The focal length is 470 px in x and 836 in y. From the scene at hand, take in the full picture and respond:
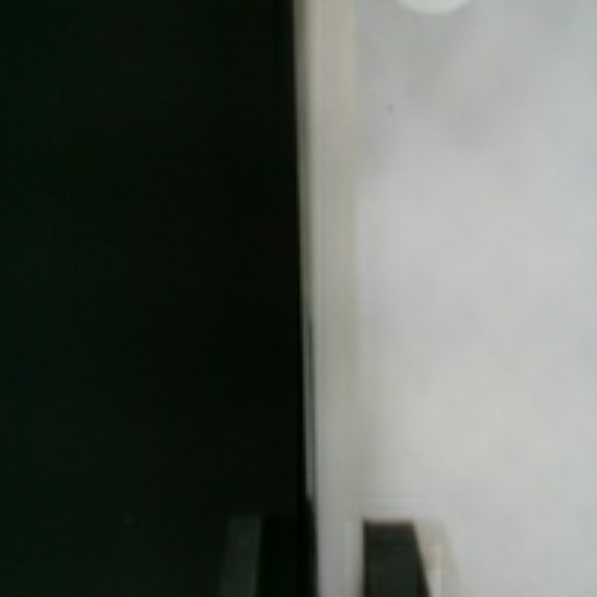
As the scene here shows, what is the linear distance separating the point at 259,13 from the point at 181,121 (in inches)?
0.83

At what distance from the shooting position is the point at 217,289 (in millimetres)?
104

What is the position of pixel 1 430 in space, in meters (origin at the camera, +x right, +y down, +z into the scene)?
(-0.065, 0.016, 0.105)

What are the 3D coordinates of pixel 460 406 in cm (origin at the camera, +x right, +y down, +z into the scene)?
(3.7, 1.4, 10.8)

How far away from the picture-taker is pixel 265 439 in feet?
0.352

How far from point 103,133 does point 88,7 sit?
0.014 metres

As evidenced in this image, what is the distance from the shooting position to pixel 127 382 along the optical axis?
0.345 feet

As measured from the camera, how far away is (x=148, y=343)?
10.5 centimetres

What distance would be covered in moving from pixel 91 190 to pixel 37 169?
0.037 feet

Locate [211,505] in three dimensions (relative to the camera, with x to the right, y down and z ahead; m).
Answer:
(-0.020, 0.026, 0.108)

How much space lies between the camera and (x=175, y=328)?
0.105 meters

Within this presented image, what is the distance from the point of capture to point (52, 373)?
0.343ft

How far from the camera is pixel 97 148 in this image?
10.1 cm

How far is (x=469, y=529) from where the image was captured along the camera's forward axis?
110 millimetres

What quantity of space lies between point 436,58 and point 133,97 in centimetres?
6.4

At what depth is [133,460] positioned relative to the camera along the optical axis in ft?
0.350

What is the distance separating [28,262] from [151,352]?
0.092 feet
